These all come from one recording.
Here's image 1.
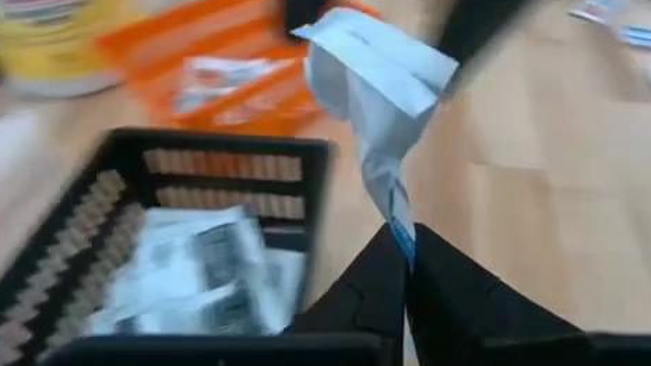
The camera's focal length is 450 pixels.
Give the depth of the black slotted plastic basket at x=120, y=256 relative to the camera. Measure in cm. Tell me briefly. Estimated at 23.0 cm.
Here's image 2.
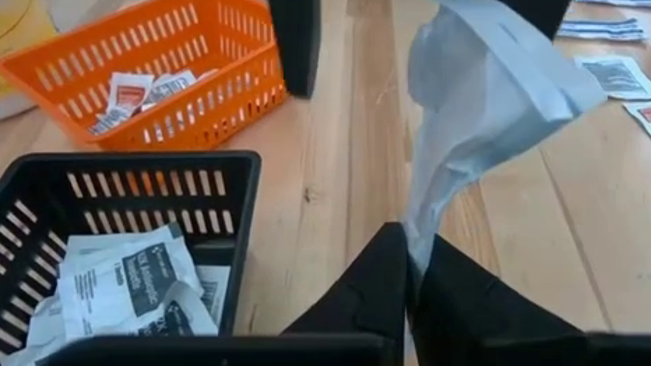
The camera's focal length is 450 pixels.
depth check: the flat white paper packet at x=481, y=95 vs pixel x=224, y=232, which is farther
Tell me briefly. The farther one is pixel x=224, y=232.
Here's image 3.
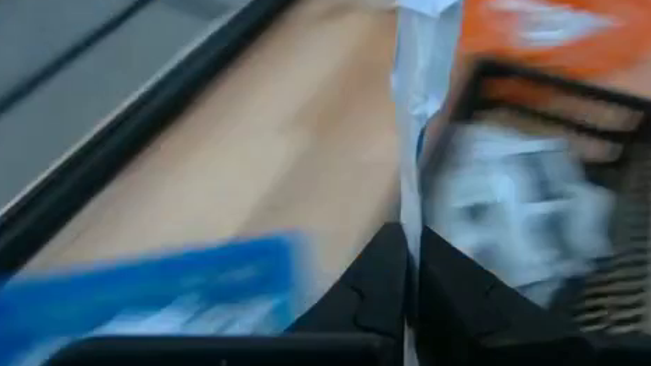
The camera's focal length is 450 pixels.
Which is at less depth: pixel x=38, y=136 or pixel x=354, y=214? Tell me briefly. Pixel x=354, y=214 is closer to the camera.
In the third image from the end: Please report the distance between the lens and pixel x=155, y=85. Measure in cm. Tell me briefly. Estimated at 32.2 cm.
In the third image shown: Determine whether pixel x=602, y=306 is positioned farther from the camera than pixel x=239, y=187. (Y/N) N
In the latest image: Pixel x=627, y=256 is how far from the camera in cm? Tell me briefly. It's 18.9 cm away.
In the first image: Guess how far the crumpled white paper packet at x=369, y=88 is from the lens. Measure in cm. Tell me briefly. That's 8.6 cm.
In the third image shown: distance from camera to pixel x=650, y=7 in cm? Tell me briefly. Close to 30.6 cm.
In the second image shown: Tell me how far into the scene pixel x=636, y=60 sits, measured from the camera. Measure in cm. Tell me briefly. Roughly 35.1 cm.
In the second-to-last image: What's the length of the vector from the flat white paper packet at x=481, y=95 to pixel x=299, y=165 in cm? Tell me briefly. Best guess: 21.9 cm.
